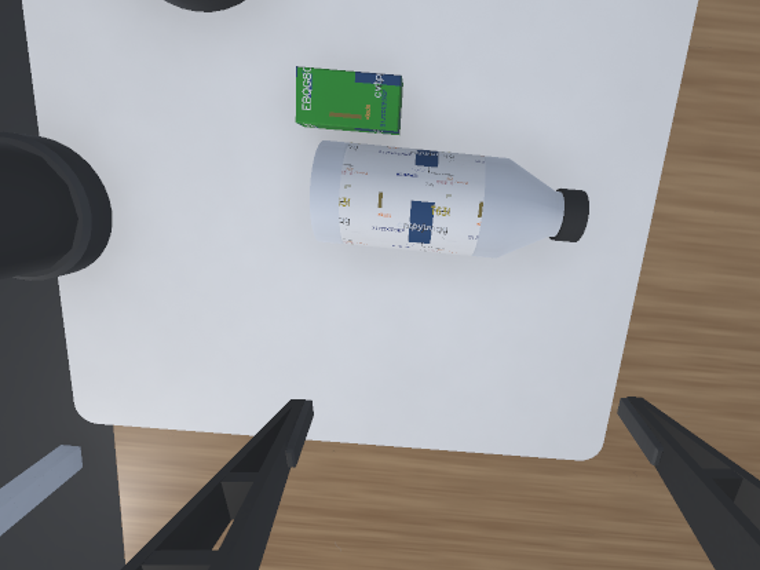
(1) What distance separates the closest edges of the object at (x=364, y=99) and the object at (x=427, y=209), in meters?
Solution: 0.01
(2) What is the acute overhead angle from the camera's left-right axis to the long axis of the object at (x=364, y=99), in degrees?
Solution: 3
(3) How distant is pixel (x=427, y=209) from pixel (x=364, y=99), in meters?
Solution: 0.08
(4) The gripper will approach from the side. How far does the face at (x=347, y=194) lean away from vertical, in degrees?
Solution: 88
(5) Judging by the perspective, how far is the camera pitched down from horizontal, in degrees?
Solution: 75
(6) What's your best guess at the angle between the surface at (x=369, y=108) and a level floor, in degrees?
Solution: 0
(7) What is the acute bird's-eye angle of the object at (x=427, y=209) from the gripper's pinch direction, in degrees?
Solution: 6
